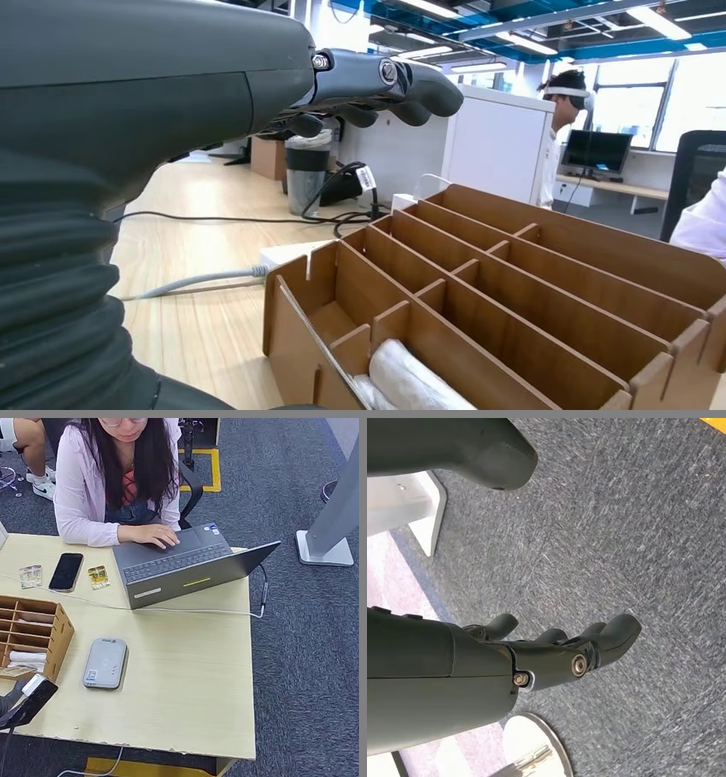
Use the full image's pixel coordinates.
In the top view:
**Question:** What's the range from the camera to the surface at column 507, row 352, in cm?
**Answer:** 17 cm.

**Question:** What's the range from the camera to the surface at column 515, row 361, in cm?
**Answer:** 17 cm.

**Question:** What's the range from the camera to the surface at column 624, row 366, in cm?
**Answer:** 15 cm.

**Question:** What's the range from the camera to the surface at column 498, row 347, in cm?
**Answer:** 18 cm.

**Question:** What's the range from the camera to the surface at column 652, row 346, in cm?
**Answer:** 14 cm.

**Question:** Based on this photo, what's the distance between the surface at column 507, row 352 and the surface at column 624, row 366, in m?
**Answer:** 0.05 m.

